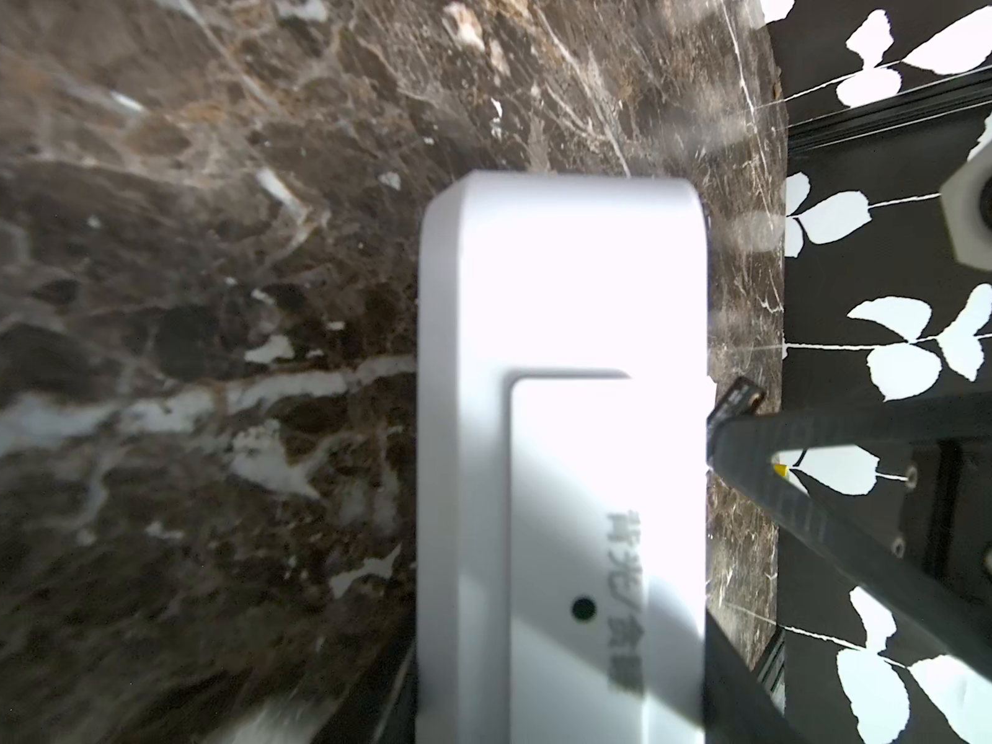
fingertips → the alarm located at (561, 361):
59 millimetres
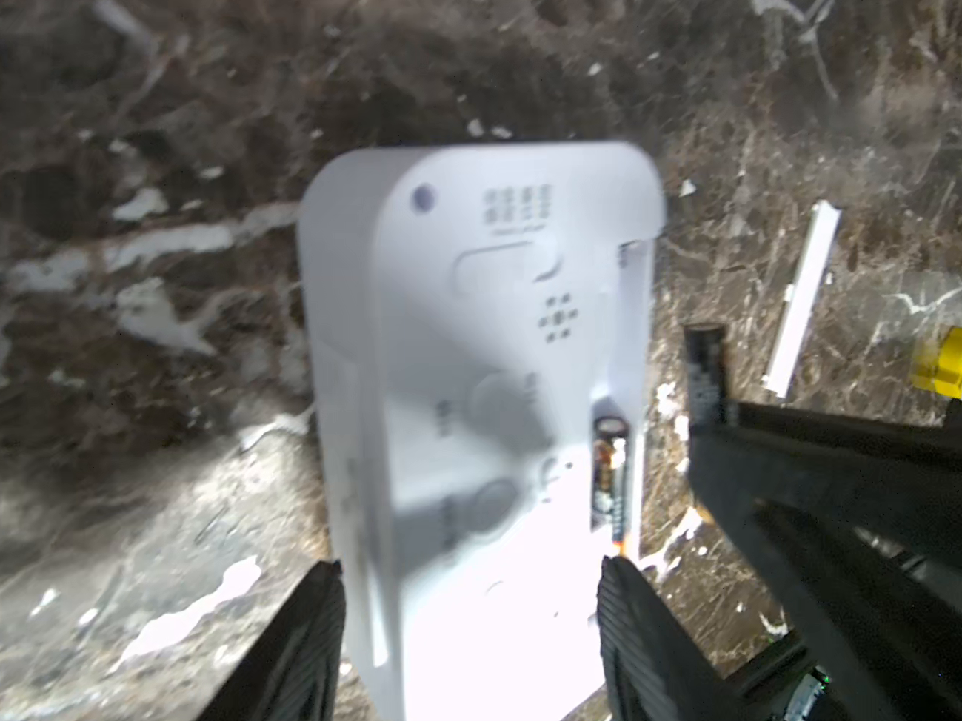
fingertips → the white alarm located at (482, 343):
42 millimetres
